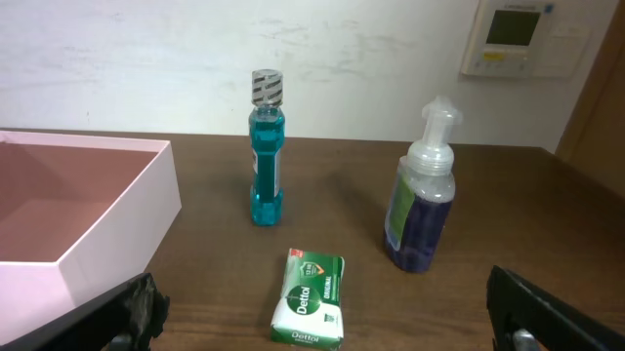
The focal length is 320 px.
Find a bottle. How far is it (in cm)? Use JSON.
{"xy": [424, 191], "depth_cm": 29.4}
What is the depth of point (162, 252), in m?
0.338
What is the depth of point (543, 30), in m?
0.543
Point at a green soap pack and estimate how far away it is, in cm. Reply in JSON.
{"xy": [307, 322], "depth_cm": 24.2}
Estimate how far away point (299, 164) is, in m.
0.533
